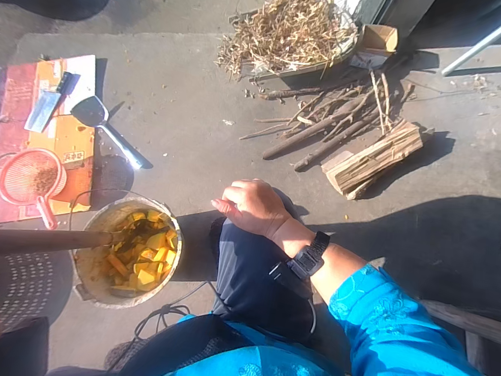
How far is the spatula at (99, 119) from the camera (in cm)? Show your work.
Edge pixels: (74, 105), (143, 163)
Physical size ≈ 34.9 cm
Size in the image = sqrt((143 - 74)^2 + (163 - 105)^2) = 90 px
Focal length ≈ 230 px
Distance = focal length * physical size / size in the image = 230 * 34.9 / 90 = 89.2 cm
